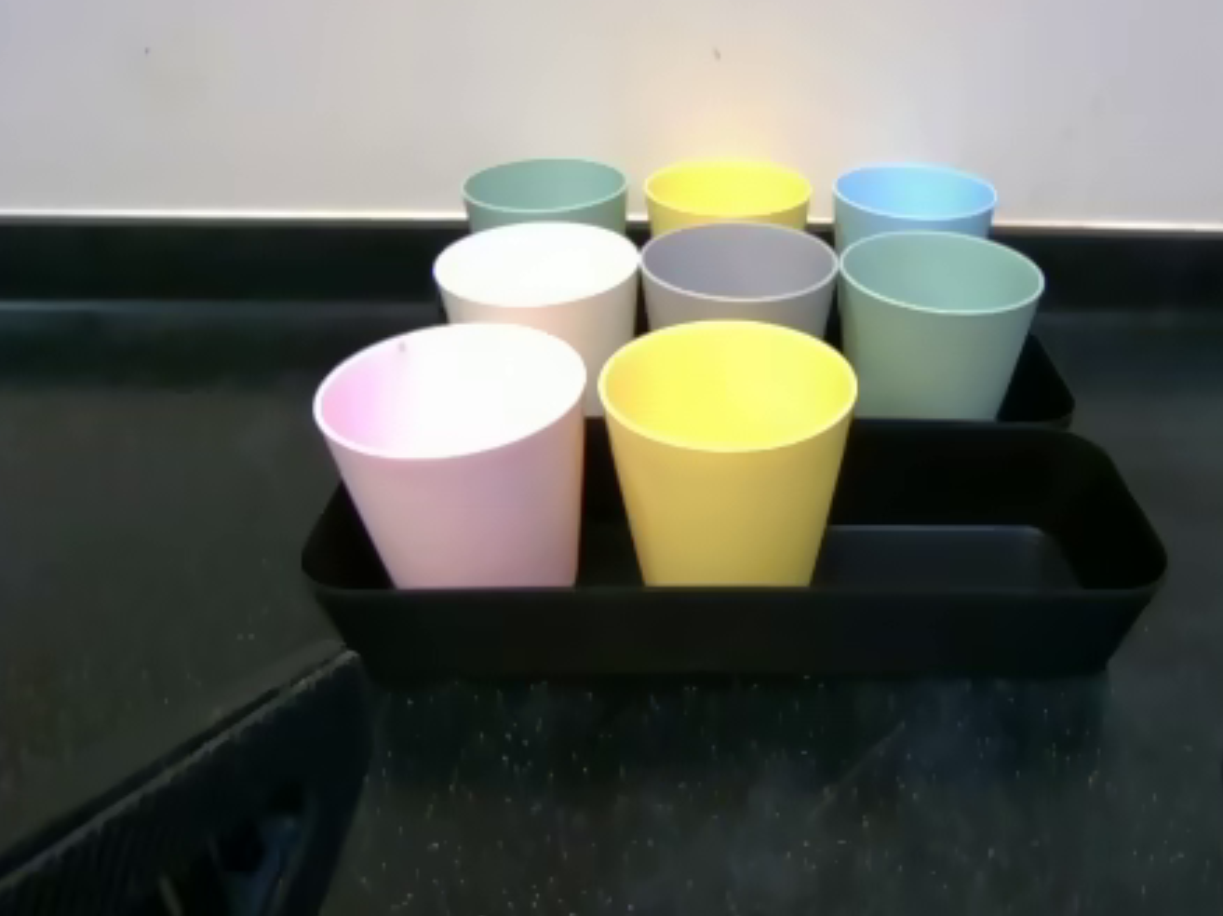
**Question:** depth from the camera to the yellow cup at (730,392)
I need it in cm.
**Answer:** Roughly 29.4 cm.

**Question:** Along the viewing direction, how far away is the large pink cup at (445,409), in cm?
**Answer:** I'd estimate 28.0 cm.

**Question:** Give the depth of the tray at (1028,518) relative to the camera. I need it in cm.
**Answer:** Looks like 33.8 cm.

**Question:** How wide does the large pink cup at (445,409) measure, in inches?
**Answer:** About 2.6 in, judging by the image.

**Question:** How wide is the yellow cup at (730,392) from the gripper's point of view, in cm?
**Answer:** roughly 6.2 cm

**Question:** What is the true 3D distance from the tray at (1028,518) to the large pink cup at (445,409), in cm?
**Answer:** ~21.0 cm

